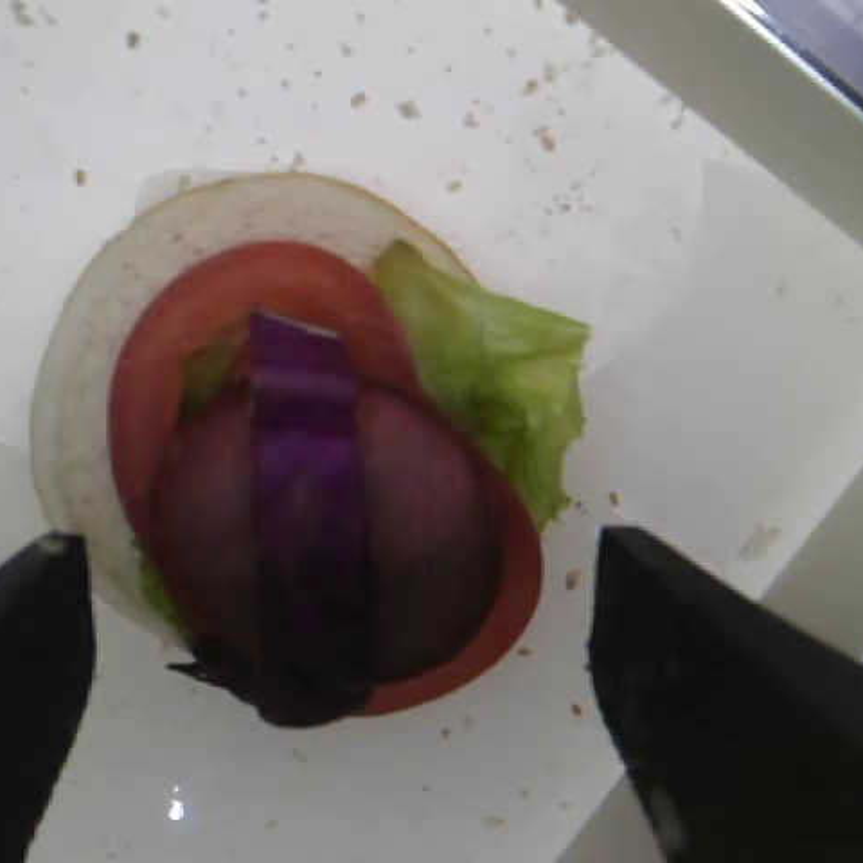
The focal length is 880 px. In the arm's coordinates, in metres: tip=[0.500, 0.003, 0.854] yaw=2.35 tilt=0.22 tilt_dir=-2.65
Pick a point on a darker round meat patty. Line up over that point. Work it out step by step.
Darker round meat patty: at (428, 524)
Where the gripper would land: (339, 561)
Error right in the image ≈ 0.014 m
Error up in the image ≈ 0.004 m
Image right, in the arm's axes = (cos(yaw), sin(yaw)) = (cos(2.35), sin(2.35)) = (-0.703, 0.711)
Image up, in the arm's axes = (-sin(yaw), cos(yaw)) = (-0.711, -0.703)
Move = error right × image right + error up × image up = 0.014 × (-0.703, 0.711) + 0.004 × (-0.711, -0.703) = (-0.013, 0.007) m
Target = tip + move = (0.500, 0.003) + (-0.013, 0.007) = (0.487, 0.010) m
Length of the move = √((-0.013)² + 0.007²) = 0.015 m
Lined up to begin with (within 0.02 m)? 0.015 < 0.02, so yes
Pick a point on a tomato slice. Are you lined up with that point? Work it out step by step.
Tomato slice: at (193, 324)
Where the gripper would land: (339, 561)
Error right in the image ≈ -0.023 m
Error up in the image ≈ 0.035 m
Image right, in the arm's axes = (cos(yaw), sin(yaw)) = (cos(2.35), sin(2.35)) = (-0.703, 0.711)
Image up, in the arm's axes = (-sin(yaw), cos(yaw)) = (-0.711, -0.703)
Move = error right × image right + error up × image up = -0.023 × (-0.703, 0.711) + 0.035 × (-0.711, -0.703) = (-0.009, -0.041) m
Target = tip + move = (0.500, 0.003) + (-0.009, -0.041) = (0.491, -0.038) m
Length of the move = √((-0.009)² + (-0.041)²) = 0.042 m
Lined up (within 0.02 m)? 0.042 ≥ 0.02, so no
